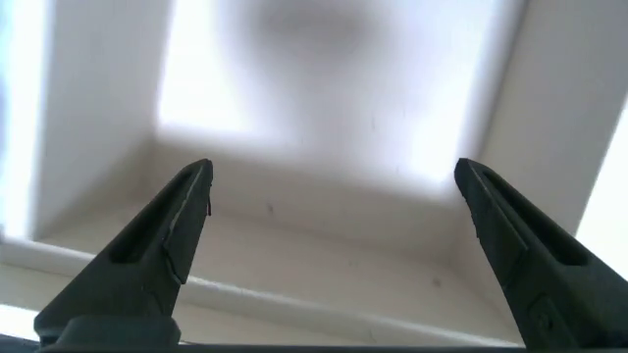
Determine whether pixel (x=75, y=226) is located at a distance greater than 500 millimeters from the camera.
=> No.
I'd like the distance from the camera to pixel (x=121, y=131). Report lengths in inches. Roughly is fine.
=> Approximately 10 inches.
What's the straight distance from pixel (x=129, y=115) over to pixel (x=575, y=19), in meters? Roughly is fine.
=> Approximately 0.34 meters.
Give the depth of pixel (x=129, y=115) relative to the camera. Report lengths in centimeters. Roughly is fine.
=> Approximately 27 centimeters.
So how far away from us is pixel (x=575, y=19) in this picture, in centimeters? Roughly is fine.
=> Approximately 21 centimeters.
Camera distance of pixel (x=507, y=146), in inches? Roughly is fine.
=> Approximately 10 inches.
